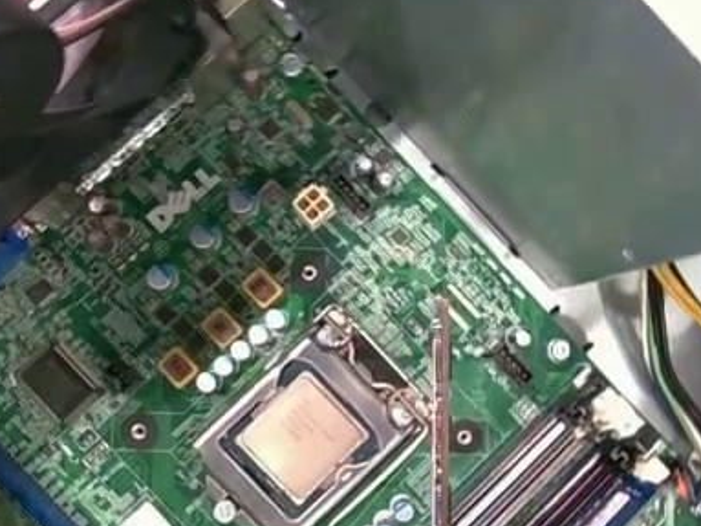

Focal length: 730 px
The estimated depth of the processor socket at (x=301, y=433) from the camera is 23 centimeters.
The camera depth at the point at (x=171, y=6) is 18 centimeters.
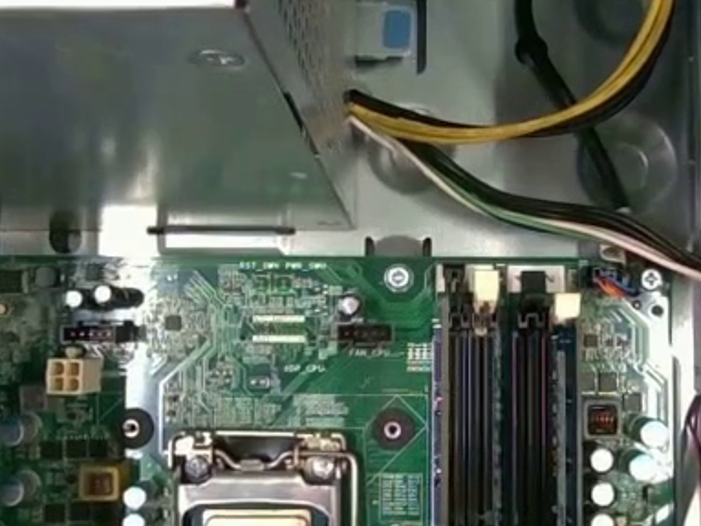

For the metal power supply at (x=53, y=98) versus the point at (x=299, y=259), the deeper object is the point at (x=299, y=259).
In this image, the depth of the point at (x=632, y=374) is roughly 20 centimeters.
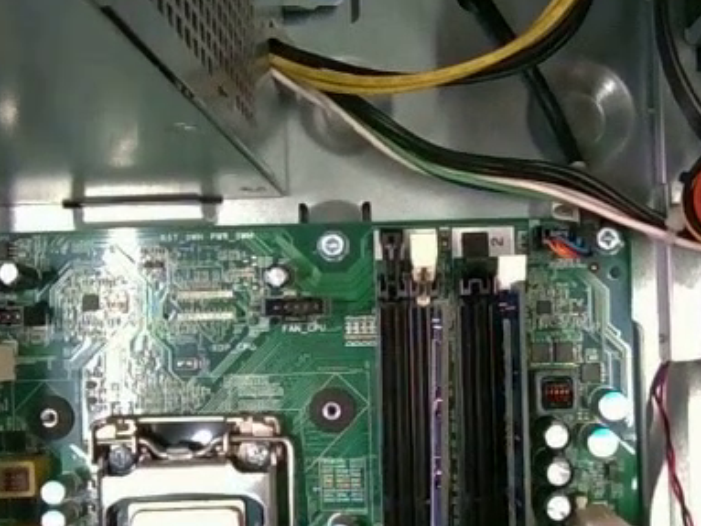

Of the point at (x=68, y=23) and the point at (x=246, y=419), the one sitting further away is the point at (x=246, y=419).
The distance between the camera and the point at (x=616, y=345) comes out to 19 centimeters.
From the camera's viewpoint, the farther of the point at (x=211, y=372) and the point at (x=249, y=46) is the point at (x=211, y=372).
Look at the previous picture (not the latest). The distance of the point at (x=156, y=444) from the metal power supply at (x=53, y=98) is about 13 centimeters.
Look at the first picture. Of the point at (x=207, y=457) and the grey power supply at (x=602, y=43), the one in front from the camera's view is the grey power supply at (x=602, y=43).
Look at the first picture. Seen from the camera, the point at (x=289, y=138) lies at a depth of 25 centimeters.
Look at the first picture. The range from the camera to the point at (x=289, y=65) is 25 centimeters.
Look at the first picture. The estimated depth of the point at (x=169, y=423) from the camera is 24 centimeters.
